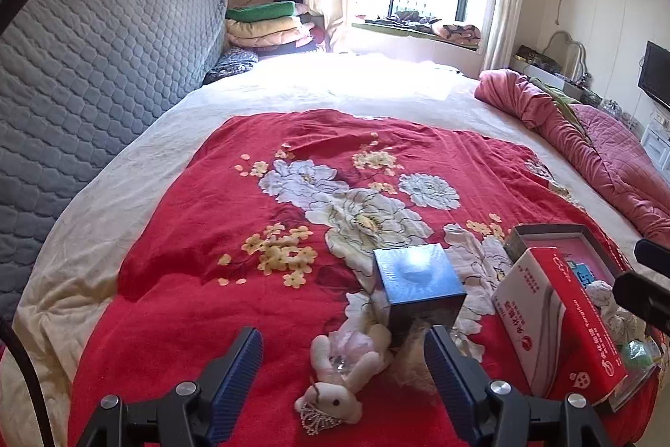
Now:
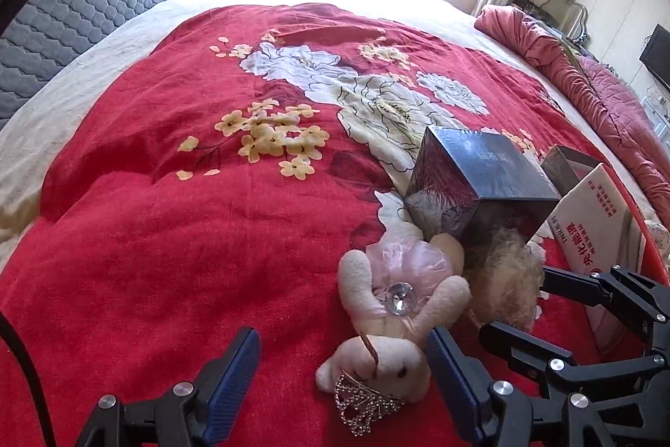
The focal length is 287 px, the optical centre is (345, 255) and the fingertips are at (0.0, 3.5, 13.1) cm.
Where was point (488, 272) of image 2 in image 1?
[406, 348]
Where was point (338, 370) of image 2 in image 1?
[305, 400]
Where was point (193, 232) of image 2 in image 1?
[230, 321]
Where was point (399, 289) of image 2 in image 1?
[341, 358]
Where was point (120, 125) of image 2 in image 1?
[175, 238]
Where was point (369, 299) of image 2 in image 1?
[325, 363]
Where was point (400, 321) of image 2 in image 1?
[340, 376]
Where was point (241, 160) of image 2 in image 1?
[259, 273]
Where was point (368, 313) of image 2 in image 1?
[324, 371]
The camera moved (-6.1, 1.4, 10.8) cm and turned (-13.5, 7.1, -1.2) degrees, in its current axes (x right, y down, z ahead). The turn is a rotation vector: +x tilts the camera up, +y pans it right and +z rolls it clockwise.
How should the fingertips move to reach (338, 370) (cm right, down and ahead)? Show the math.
Match in image 1: (305, 400)
Lens distortion: too large to triangulate
Depth by eye: about 12.3 cm
Right of the camera: about -0.3 cm
Down from the camera: about 5.2 cm
Offset = (right, down, depth) - fingertips = (-0.3, 5.2, 12.3) - (0.0, 3.5, 13.1) = (-0.3, 1.7, -0.8) cm
Between the fingers? maybe
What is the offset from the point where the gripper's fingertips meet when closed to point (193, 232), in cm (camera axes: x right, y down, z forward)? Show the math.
Match in image 1: (230, 321)
Lens distortion: too large to triangulate
Depth by eye: about 14.7 cm
Right of the camera: about -8.7 cm
Down from the camera: about -1.3 cm
Offset = (right, down, depth) - fingertips = (-8.7, -1.3, 14.7) - (0.0, 3.5, 13.1) = (-8.7, -4.8, 1.6) cm
Between the fingers? no
